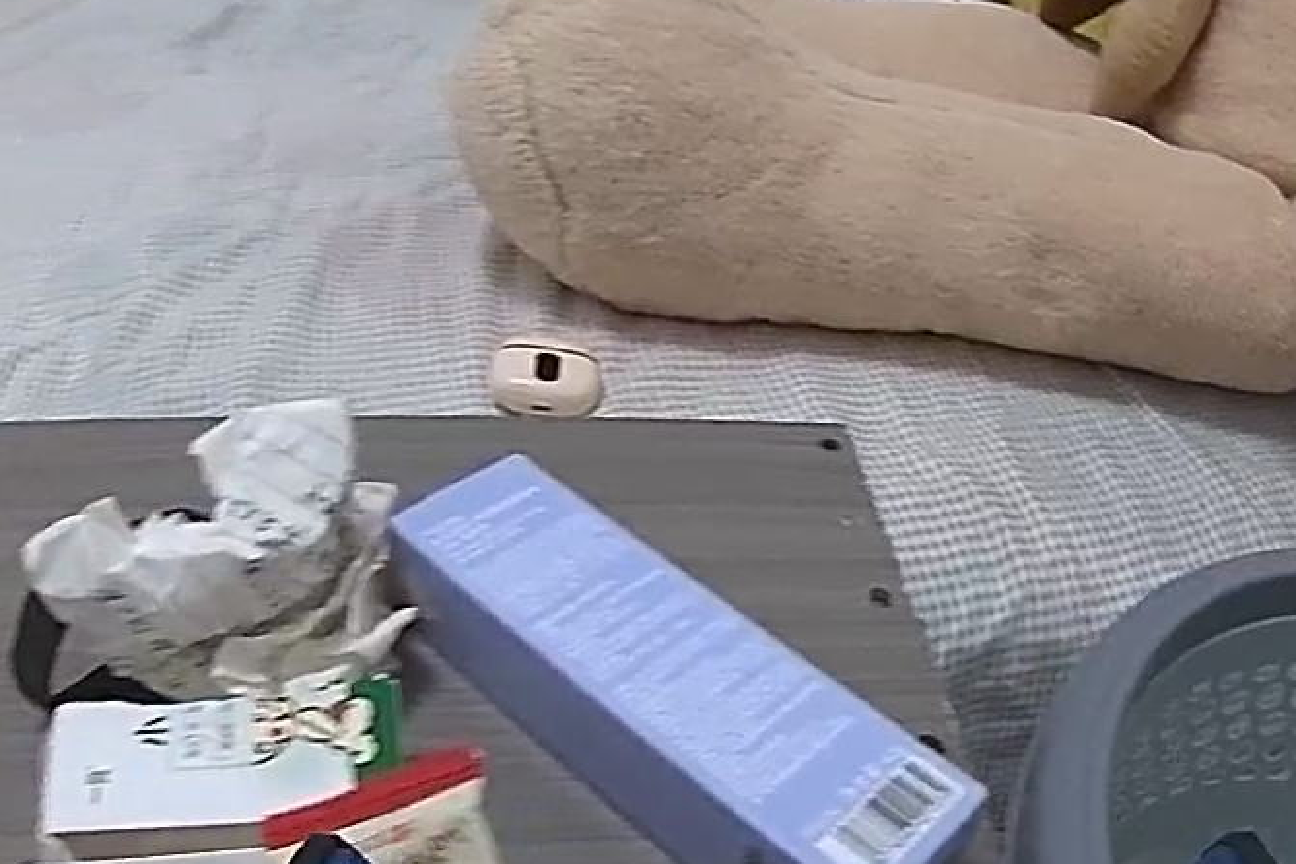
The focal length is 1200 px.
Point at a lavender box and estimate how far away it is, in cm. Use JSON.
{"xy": [681, 705], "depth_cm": 25.2}
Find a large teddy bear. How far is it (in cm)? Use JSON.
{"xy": [1164, 16], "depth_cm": 67.6}
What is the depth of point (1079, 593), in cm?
54.2
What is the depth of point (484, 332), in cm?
58.7
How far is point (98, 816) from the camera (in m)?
0.21
